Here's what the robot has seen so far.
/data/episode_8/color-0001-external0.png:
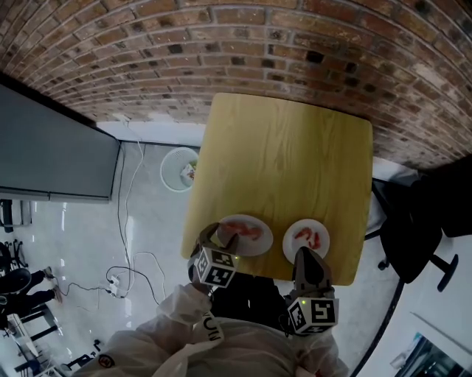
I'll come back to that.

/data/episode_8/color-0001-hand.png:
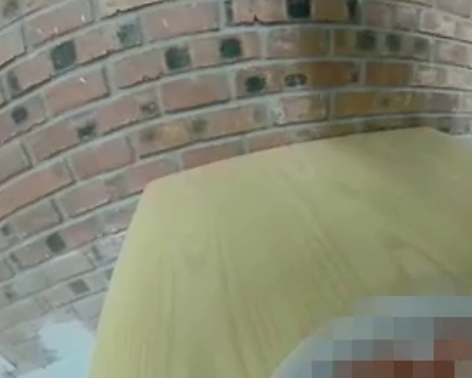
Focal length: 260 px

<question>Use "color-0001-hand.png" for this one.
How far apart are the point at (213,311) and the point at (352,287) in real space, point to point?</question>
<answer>10.3 cm</answer>
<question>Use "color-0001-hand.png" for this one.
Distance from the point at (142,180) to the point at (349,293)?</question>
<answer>44.6 cm</answer>
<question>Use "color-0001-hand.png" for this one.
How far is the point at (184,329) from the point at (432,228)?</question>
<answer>23.1 cm</answer>
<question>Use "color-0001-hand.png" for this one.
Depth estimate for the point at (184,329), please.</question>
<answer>17.2 cm</answer>
